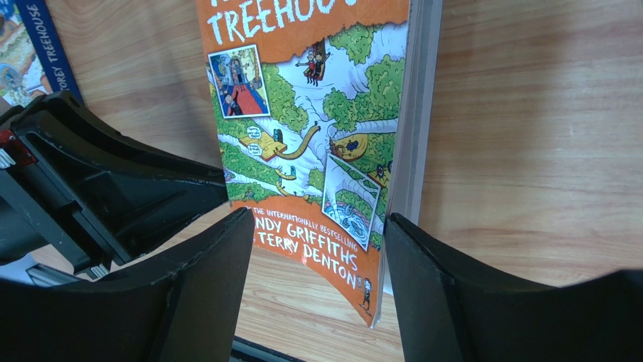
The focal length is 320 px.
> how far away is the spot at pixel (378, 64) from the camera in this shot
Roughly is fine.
Its depth is about 5 inches.
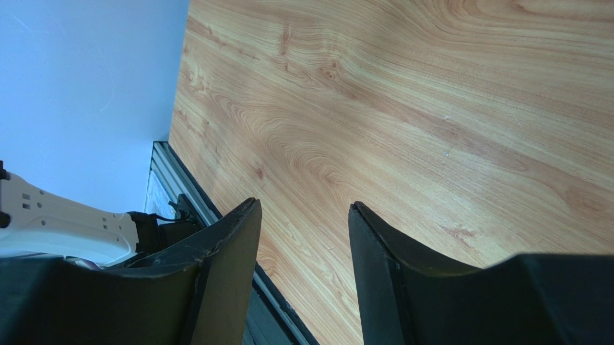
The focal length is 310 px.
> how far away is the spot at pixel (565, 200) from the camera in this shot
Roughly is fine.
Its depth is about 7 inches.
